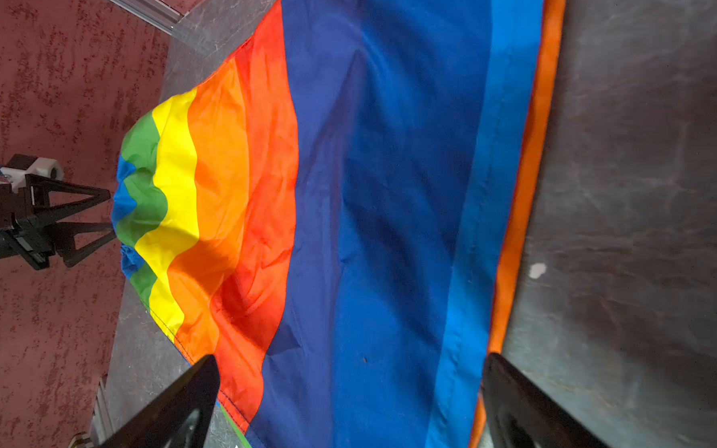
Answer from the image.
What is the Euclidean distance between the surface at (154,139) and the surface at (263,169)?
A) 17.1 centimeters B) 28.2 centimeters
A) 17.1 centimeters
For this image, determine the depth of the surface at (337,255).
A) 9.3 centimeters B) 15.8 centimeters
B) 15.8 centimeters
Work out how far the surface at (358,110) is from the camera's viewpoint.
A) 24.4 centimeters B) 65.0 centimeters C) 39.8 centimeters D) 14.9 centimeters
D) 14.9 centimeters
